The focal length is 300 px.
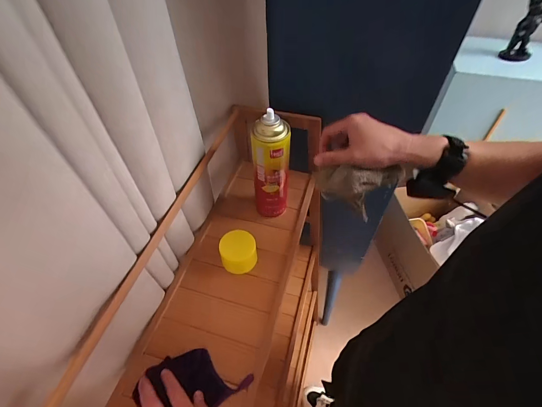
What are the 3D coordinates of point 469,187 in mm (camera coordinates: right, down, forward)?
(305, -24, 460)

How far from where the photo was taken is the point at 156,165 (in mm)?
416

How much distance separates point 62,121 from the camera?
237 mm

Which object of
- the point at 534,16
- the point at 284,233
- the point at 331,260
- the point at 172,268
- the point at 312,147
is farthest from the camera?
the point at 534,16

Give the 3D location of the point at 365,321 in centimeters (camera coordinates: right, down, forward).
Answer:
(48.2, 60.0, 151.9)

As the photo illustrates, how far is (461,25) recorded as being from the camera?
44.4 cm

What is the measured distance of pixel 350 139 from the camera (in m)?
0.454

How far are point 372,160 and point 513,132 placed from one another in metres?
1.600

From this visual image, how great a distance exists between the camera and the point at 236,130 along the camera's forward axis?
2.187 feet

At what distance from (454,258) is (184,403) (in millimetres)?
383

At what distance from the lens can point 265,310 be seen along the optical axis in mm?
535

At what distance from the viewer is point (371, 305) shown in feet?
4.971

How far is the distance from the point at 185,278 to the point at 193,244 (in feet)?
0.257

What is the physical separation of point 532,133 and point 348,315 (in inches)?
53.05

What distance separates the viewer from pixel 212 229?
25.09 inches

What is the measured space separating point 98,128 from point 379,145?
1.194 feet

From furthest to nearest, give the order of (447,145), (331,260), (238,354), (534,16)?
1. (534,16)
2. (331,260)
3. (238,354)
4. (447,145)

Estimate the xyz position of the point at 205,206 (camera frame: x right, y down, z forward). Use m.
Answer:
(-0.138, 0.005, 0.633)

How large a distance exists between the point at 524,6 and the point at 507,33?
0.118 m

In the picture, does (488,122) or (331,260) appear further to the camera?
(488,122)

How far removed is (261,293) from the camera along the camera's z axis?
0.555 m

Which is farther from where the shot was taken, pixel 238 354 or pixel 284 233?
pixel 284 233

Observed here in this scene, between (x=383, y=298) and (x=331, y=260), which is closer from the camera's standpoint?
(x=331, y=260)
